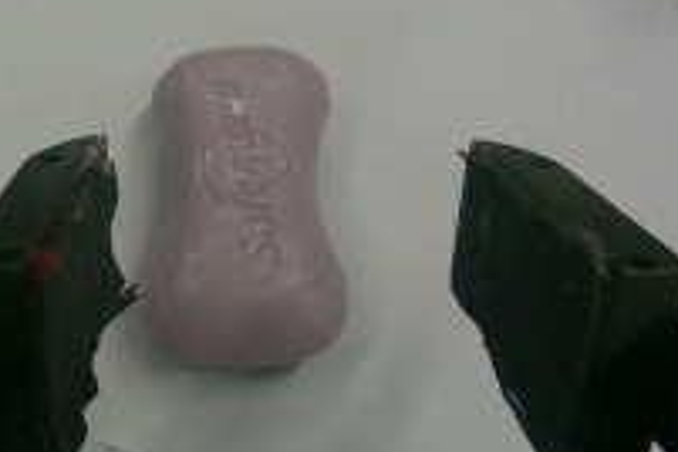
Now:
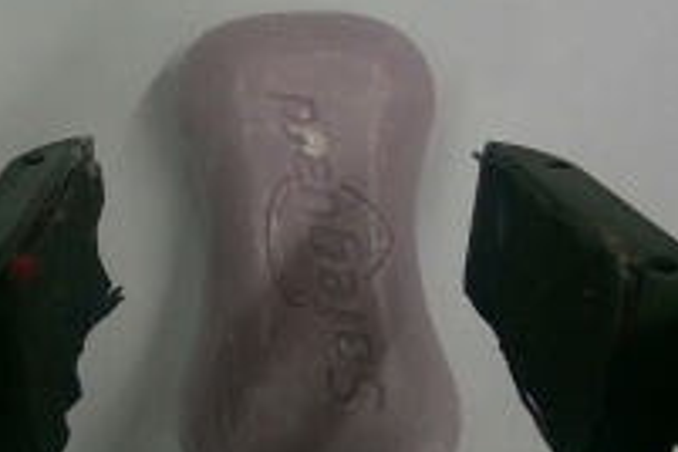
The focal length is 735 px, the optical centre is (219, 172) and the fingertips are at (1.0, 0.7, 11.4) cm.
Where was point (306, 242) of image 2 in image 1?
[229, 163]
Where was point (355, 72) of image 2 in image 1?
[266, 67]
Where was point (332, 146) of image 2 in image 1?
[249, 108]
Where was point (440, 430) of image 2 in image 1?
[325, 286]
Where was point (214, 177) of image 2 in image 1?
[174, 136]
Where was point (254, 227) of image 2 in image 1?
[196, 157]
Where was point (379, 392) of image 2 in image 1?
[275, 252]
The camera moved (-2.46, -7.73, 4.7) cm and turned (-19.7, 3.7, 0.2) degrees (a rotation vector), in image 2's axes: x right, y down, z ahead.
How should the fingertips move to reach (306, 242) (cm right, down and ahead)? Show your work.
Match in image 1: (229, 163)
Lens distortion: small
Corrected for the turn = (229, 163) rotated by (19.7, -3.7, -0.2) degrees = (180, -102)
Disparity in y = -102 − 242 = -344 px
Pixels from centre = -102 − 172 = -274 px
Depth = (focal length × move down − pixels from centre × move ahead) ÷ disparity = (735 × (-7.73) − (-274) × 4.7) ÷ (-344) = (-5681.55 − (-1287.8)) ÷ (-344) = -4393.75 ÷ (-344) = 12.8 cm
Right of the camera = (x − centre x) × depth ÷ focal length = (306 − 219) × 12.8 ÷ 735 = 1.5 cm
Down from the camera = (y − centre y) × depth ÷ focal length = (242 − 172) × 12.8 ÷ 735 = 1.2 cm
Offset = (right, down, depth) − fingertips = (1.5, 1.2, 12.8) − (1.0, 0.7, 11.4) = (0.5, 0.5, 1.4) cm
Between the fingers? maybe
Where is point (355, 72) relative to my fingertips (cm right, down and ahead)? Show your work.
Match in image 1: (266, 67)
Lens distortion: small
Corrected for the turn = (266, 67) rotated by (19.7, -3.7, -0.2) degrees = (220, -216)
Disparity in y = -216 − 72 = -288 px
Pixels from centre = -216 − 172 = -388 px
Depth = (focal length × move down − pixels from centre × move ahead) ÷ disparity = (735 × (-7.73) − (-388) × 4.7) ÷ (-288) = (-5681.55 − (-1823.6)) ÷ (-288) = -3857.95 ÷ (-288) = 13.4 cm
Right of the camera = (x − centre x) × depth ÷ focal length = (355 − 219) × 13.4 ÷ 735 = 2.5 cm
Down from the camera = (y − centre y) × depth ÷ focal length = (72 − 172) × 13.4 ÷ 735 = -1.8 cm
Offset = (right, down, depth) − fingertips = (2.5, -1.8, 13.4) − (1.0, 0.7, 11.4) = (1.5, -2.5, 2.0) cm
Between the fingers? no
